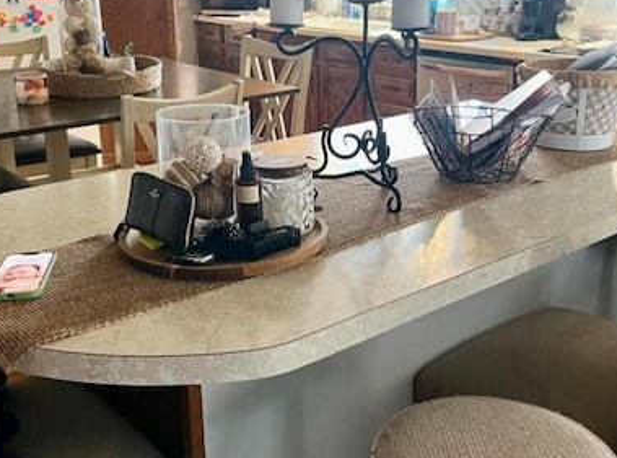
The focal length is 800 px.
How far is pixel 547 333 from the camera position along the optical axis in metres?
1.59

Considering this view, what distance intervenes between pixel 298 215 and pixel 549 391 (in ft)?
1.88

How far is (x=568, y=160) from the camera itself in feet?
5.73

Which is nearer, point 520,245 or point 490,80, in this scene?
point 520,245

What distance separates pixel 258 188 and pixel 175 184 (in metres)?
0.12

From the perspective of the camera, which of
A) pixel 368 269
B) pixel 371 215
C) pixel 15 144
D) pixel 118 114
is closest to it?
pixel 368 269

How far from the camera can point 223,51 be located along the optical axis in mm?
5289

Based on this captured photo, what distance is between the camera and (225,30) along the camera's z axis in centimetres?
520

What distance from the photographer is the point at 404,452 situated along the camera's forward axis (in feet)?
3.79

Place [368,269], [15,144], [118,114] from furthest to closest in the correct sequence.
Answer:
[15,144] → [118,114] → [368,269]

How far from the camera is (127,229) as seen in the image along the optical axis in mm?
1285

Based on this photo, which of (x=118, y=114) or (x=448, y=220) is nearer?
(x=448, y=220)

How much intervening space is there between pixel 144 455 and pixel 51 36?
3.38 meters

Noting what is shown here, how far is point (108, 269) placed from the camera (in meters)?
1.20

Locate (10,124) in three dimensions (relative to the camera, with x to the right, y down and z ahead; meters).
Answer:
(-0.89, -0.31, 2.37)

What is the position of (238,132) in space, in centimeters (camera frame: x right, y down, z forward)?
(-12, -16, 135)

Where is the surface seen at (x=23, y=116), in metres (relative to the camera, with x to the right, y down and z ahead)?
(-0.89, -0.35, 2.47)

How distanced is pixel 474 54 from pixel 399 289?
9.04 feet

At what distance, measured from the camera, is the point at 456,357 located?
1.53m

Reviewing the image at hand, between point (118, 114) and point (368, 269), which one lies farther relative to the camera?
point (118, 114)

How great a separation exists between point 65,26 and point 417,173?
1718mm

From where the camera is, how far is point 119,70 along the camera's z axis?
9.17 feet

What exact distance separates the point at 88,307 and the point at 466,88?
290 centimetres
